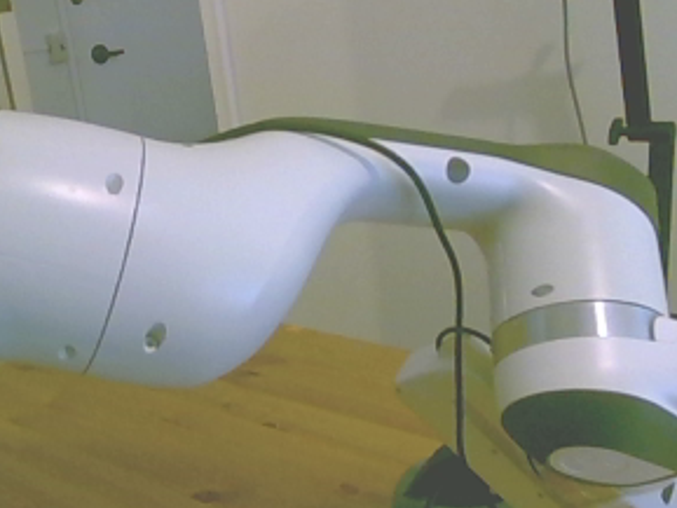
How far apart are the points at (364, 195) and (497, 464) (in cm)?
26.8
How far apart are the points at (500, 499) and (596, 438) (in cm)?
24.1
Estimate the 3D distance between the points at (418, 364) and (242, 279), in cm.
28.7
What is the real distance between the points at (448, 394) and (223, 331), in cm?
28.6
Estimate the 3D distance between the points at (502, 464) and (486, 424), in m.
0.03
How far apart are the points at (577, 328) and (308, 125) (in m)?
0.17
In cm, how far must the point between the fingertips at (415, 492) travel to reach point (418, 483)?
3.3
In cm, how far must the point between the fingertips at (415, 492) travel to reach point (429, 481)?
4.4
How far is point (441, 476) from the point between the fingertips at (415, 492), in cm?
5.9
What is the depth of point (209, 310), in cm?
37.1
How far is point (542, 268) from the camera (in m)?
0.48
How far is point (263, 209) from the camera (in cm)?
39.4
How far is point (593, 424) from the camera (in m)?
0.44
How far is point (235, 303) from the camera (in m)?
0.38
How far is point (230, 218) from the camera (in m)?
0.38
